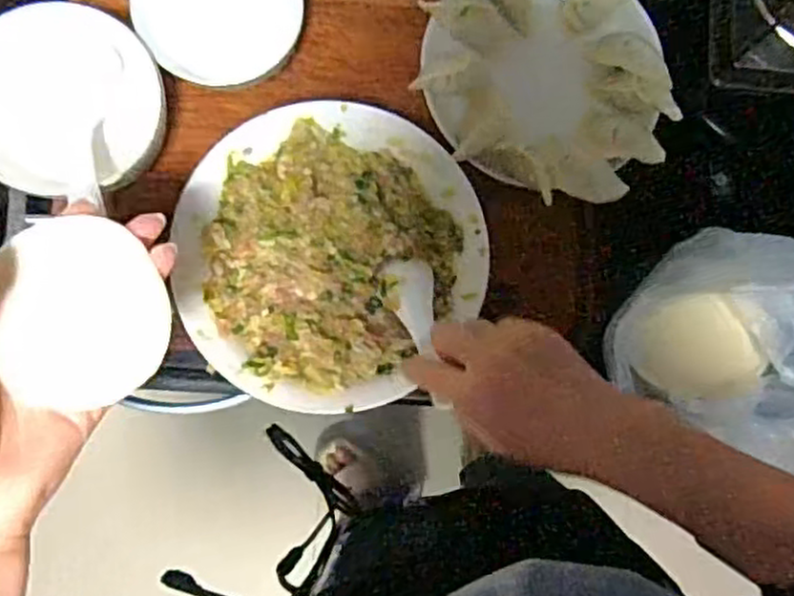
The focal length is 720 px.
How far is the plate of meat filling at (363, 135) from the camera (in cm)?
48.8
